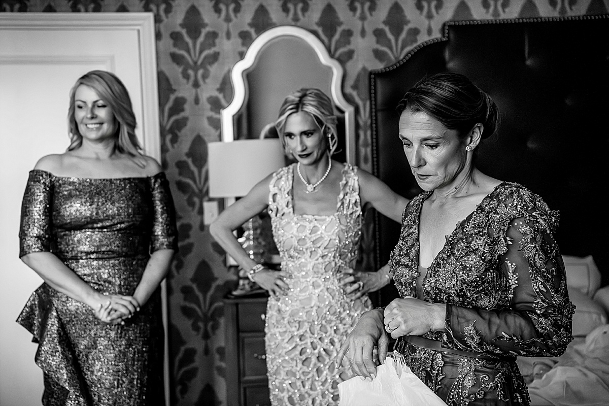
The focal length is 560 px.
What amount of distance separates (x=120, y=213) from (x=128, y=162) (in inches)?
10.1

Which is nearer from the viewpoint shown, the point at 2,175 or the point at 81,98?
the point at 81,98

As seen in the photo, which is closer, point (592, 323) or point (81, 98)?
point (81, 98)

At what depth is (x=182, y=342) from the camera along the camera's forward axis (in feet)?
11.6

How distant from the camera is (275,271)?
8.32 feet

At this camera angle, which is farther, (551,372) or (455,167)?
(551,372)

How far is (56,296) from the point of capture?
89.7 inches

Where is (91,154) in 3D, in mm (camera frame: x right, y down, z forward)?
(-922, -212, 2400)

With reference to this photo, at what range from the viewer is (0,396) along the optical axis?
341 centimetres

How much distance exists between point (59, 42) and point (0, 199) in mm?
1014

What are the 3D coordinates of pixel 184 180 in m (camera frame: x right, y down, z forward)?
(-0.75, -0.14, 3.48)

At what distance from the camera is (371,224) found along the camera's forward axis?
3475 millimetres

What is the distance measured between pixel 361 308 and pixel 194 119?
172cm

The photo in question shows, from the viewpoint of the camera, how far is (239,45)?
345 centimetres

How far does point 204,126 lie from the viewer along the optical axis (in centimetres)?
348

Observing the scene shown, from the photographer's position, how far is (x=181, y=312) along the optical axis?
3529 mm

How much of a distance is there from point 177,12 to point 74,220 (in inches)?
67.1

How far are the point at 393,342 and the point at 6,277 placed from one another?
267cm

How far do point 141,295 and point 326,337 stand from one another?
0.79 m

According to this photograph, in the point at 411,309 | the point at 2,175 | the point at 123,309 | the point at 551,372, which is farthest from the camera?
the point at 2,175

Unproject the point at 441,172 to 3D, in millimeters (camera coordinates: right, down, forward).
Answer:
(360, -81, 1464)

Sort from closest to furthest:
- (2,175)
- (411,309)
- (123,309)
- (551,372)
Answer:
(411,309) < (123,309) < (551,372) < (2,175)

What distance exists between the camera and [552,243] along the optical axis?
4.26 ft
